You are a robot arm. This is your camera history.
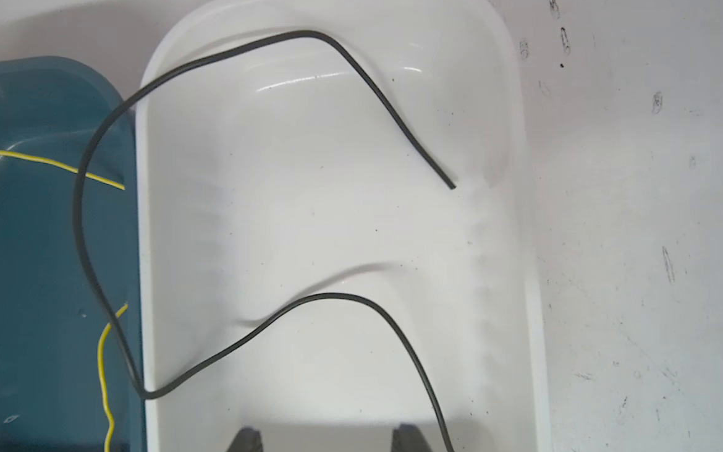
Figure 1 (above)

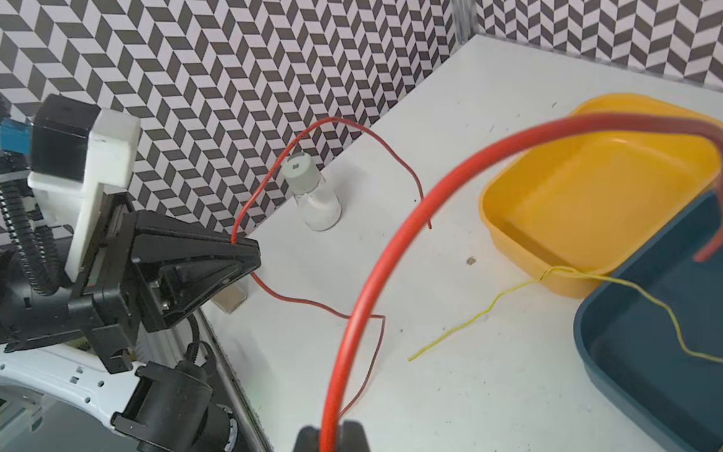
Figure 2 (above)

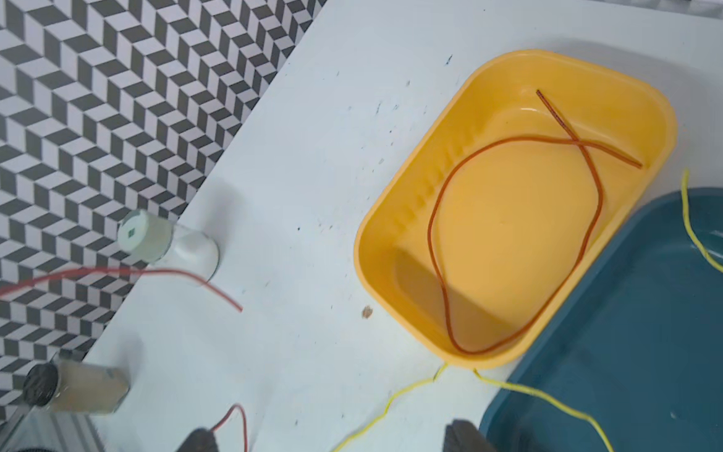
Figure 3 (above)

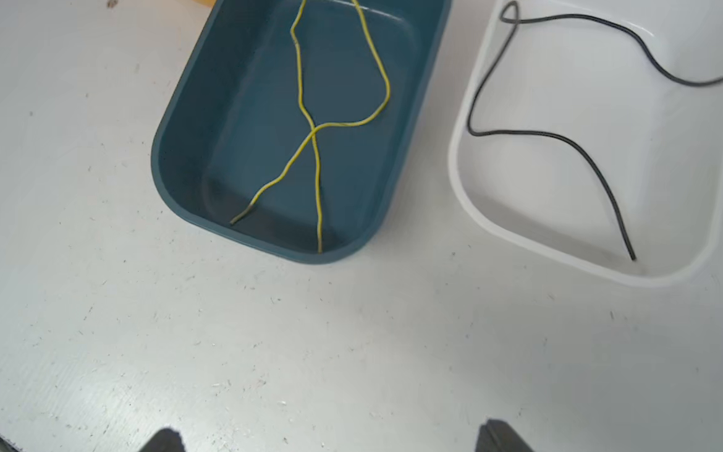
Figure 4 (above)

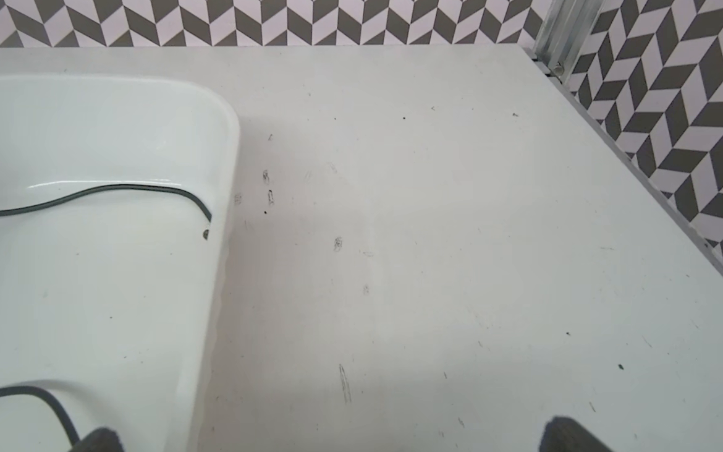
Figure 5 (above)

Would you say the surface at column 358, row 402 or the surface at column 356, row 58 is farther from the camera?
The surface at column 356, row 58.
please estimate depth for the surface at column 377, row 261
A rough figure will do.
~0.25 metres.
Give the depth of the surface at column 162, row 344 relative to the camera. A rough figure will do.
~0.20 metres.
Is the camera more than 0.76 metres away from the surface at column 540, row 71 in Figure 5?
No.
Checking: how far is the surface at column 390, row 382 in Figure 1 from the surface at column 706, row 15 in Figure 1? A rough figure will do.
~0.23 metres.
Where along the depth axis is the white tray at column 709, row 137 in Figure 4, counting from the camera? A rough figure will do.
~0.32 metres.
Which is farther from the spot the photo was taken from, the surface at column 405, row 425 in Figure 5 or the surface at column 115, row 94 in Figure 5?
The surface at column 115, row 94 in Figure 5.
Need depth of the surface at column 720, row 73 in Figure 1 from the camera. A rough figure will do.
~0.22 metres.
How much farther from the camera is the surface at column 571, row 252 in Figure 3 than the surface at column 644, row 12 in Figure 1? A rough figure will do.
0.16 metres.
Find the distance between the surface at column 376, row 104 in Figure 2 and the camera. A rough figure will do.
~0.84 metres.
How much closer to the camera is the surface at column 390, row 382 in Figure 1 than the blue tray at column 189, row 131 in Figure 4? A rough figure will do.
0.08 metres.
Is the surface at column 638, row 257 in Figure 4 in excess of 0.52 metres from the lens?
No.
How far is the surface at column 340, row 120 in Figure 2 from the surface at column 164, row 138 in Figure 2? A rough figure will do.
~0.32 metres.
